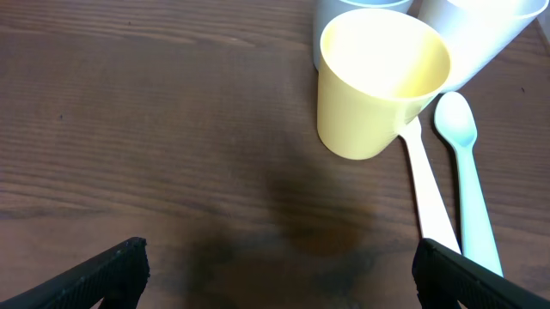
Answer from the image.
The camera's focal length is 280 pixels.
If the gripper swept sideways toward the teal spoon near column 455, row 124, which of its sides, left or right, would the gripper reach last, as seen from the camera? right
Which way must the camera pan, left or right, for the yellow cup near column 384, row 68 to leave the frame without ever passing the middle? left
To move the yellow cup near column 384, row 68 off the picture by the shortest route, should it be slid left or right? right
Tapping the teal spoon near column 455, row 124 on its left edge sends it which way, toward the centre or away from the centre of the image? away from the centre
